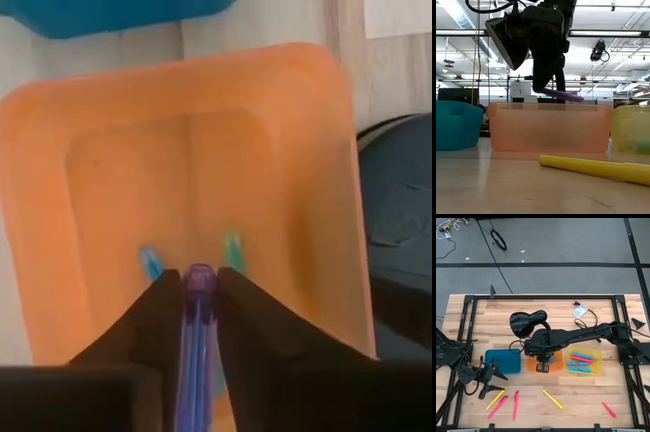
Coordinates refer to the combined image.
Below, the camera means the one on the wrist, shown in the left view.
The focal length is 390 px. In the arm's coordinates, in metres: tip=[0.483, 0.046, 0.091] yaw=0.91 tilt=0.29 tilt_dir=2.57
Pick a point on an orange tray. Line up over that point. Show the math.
Orange tray: at (32, 240)
Going straight down, the gripper lands at: (187, 241)
Offset right in the picture ≈ -0.082 m
Offset up in the picture ≈ 0.001 m
Picture right, in the arm's axes = (cos(yaw), sin(yaw)) = (cos(0.91), sin(0.91)) = (0.614, 0.790)
Picture up, in the arm's axes = (-sin(yaw), cos(yaw)) = (-0.790, 0.614)
Move = offset right · picture right + offset up · picture up = -0.082 · (0.614, 0.790) + 0.001 · (-0.790, 0.614) = (-0.051, -0.064) m
Goal = tip + move = (0.483, 0.046) + (-0.051, -0.064) = (0.432, -0.018) m
Distance to move = √((-0.051)² + (-0.064)²) = 0.082 m
Lined up before moving (within 0.02 m)? 0.082 ≥ 0.02, so no
